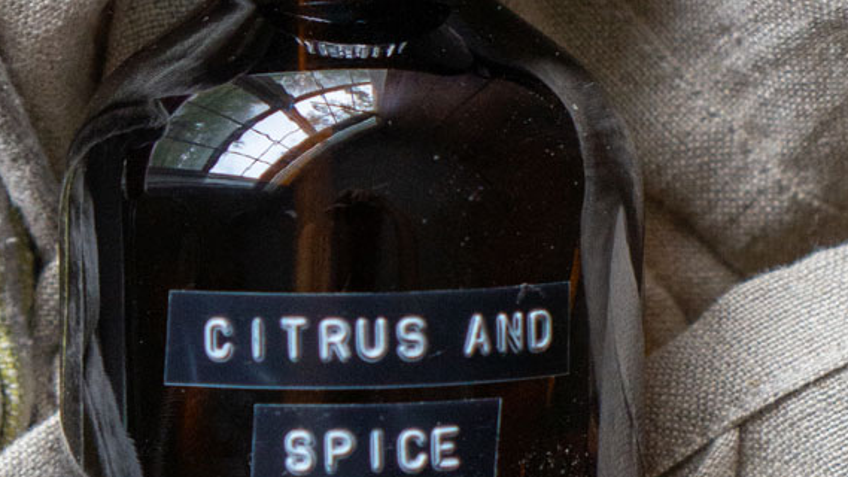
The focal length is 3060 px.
If I'm looking through this camera, how far away is the black label on bottle @ (373, 340)? Measure in m. Return JSON. Answer: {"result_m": 0.302}
If I'm looking through this camera, how far away is the black trigger sprayer @ (407, 173)? Measure in m. Return JSON. Answer: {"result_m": 0.306}
If I'm looking through this camera, how far away is the point at (719, 36)? Measure in m. Return JSON. Answer: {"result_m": 0.361}
If I'm looking through this camera, how far away is the point at (203, 97)? Measure in m. Return JSON. Answer: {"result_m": 0.311}
If I'm looking through this camera, how far away is the point at (207, 215)? Measure in m. Return JSON. Answer: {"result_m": 0.307}
If I'm looking through this camera, how far away is the point at (100, 345)? Measure in m. Return JSON. Answer: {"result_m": 0.317}
